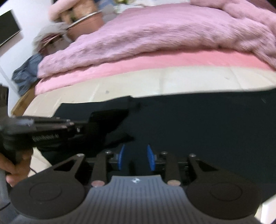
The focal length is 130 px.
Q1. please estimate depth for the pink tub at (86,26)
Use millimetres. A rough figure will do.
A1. 1465 millimetres

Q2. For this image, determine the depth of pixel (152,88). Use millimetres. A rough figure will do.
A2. 299 millimetres

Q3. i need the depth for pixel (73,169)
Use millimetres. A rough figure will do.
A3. 66 millimetres

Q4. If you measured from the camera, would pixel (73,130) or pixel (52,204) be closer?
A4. pixel (52,204)

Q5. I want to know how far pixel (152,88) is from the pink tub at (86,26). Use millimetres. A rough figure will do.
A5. 1880 millimetres

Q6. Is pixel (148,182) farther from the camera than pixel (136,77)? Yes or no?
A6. no

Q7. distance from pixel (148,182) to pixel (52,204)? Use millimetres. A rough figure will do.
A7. 46 millimetres

